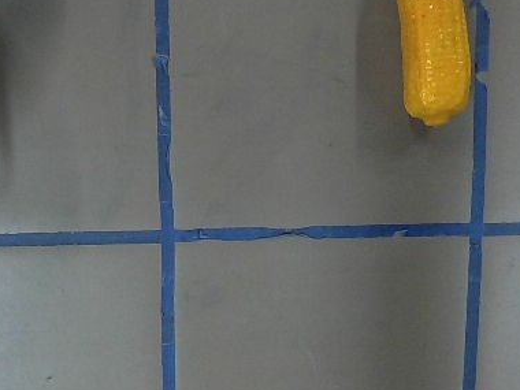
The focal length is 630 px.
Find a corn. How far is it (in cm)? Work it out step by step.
Pixel: (435, 51)
Endpoints: (402, 26), (466, 22)
Size in the image = √((466 - 402)² + (26 - 22)²) = 64 px
Real size ≈ 4.1 cm
Distance = focal length × real size / size in the image = 630 × 4.1 / 64 = 40.4 cm
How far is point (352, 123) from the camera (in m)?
0.470
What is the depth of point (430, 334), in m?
0.490
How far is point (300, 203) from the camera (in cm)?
47.6
